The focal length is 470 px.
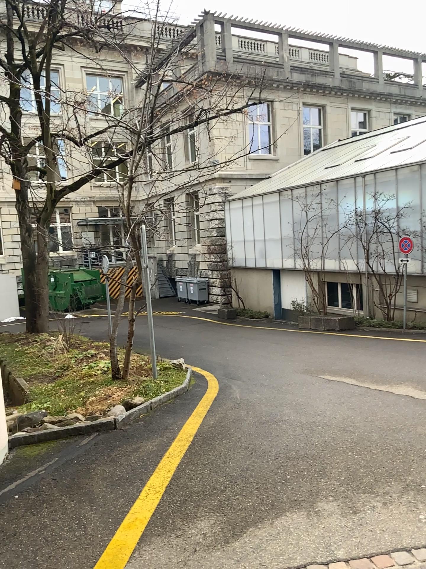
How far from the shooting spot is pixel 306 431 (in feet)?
13.9

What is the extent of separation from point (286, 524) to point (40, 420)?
9.08ft

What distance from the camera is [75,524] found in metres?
2.78

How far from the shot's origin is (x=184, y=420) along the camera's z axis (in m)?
4.62

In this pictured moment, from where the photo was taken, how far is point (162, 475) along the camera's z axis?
335cm

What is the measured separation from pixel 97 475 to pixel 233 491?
1015 millimetres

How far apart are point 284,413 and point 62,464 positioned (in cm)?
220

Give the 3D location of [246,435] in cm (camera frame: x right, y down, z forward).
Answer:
(30, 140, 420)

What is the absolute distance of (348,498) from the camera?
296 centimetres

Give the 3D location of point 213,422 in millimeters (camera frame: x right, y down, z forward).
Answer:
(9, 1416, 4648)

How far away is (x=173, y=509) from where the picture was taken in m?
2.91

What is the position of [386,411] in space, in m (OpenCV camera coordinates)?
(1.73, 1.32, 4.70)

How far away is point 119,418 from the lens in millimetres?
4688

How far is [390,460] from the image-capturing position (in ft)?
11.6

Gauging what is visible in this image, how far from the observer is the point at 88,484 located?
3283 mm
